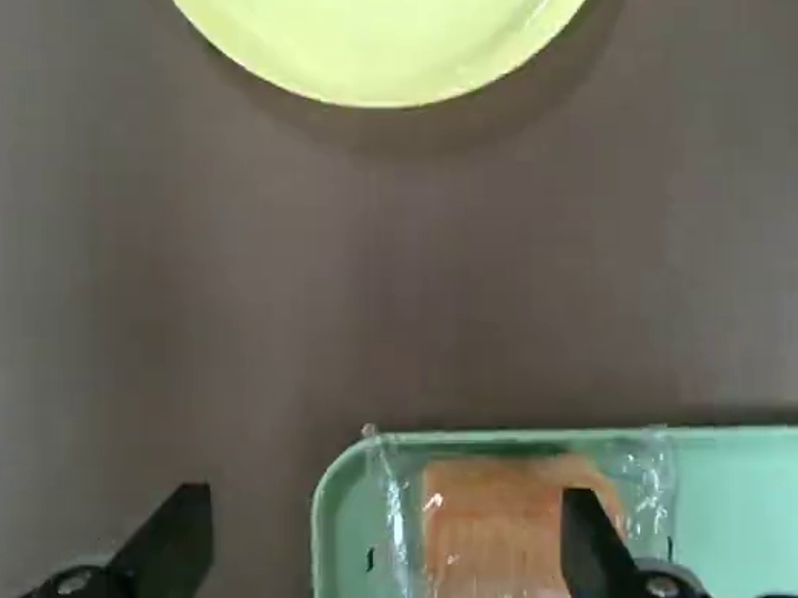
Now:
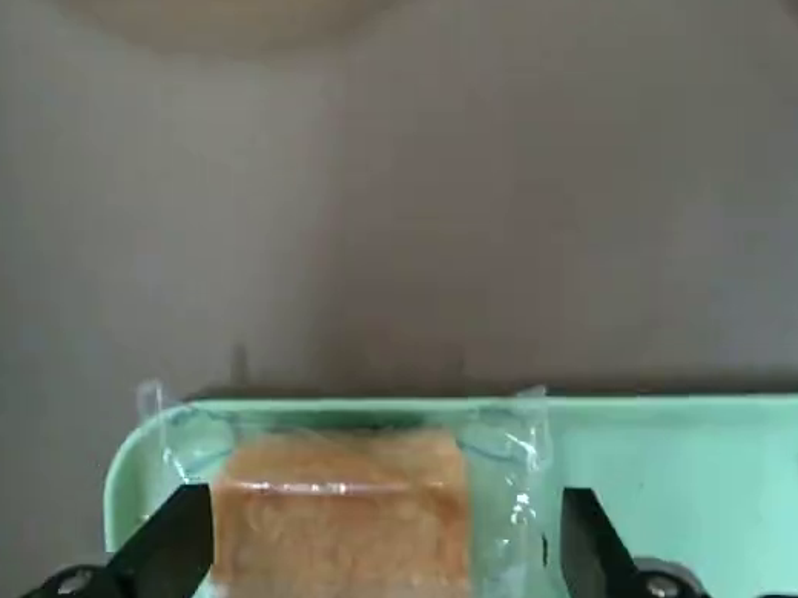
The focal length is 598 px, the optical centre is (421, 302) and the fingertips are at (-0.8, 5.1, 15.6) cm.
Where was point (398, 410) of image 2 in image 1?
[548, 439]
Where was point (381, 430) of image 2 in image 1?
[534, 454]
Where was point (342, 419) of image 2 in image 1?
[503, 446]
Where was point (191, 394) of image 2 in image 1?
[385, 428]
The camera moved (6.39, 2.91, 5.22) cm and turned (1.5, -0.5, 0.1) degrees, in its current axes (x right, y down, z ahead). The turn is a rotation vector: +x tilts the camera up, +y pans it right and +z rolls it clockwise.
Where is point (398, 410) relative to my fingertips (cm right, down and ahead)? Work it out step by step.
In image 1: (548, 439)
Lens distortion: small
Corrected for the turn = (548, 439) rotated by (-1.5, 0.5, -0.1) degrees = (555, 456)
Parallax in x = 555 - 398 = 157 px
Pixels from centre = 555 - 421 = 134 px
Depth = (focal length * move right - pixels from centre * move ahead) / parallax = (598 * 6.39 - 134 * 5.22) / 157 = (3821.22 - 699.48) / 157 = 3121.74 / 157 = 19.9 cm
Right of the camera = (x - centre x) * depth / focal length = (398 - 421) * 19.9 / 598 = -0.8 cm
Down from the camera = (y - centre y) * depth / focal length = (410 - 302) * 19.9 / 598 = 3.6 cm
From the fingertips = (right, down, depth) - fingertips = (-0.8, 3.6, 19.9) - (-0.8, 5.1, 15.6) = (0.0, -1.5, 4.3) cm
Between the fingers? no
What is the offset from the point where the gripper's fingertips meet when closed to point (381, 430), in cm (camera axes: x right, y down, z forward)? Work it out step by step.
In image 1: (534, 454)
Lens distortion: small
Corrected for the turn = (534, 454) rotated by (-1.5, 0.5, -0.1) degrees = (541, 471)
Parallax in x = 541 - 381 = 160 px
Pixels from centre = 541 - 421 = 120 px
Depth = (focal length * move right - pixels from centre * move ahead) / parallax = (598 * 6.39 - 120 * 5.22) / 160 = (3821.22 - 626.4) / 160 = 3194.82 / 160 = 20.0 cm
Right of the camera = (x - centre x) * depth / focal length = (381 - 421) * 20.0 / 598 = -1.3 cm
Down from the camera = (y - centre y) * depth / focal length = (430 - 302) * 20.0 / 598 = 4.3 cm
From the fingertips = (right, down, depth) - fingertips = (-1.3, 4.3, 20.0) - (-0.8, 5.1, 15.6) = (-0.5, -0.8, 4.4) cm
Between the fingers? no
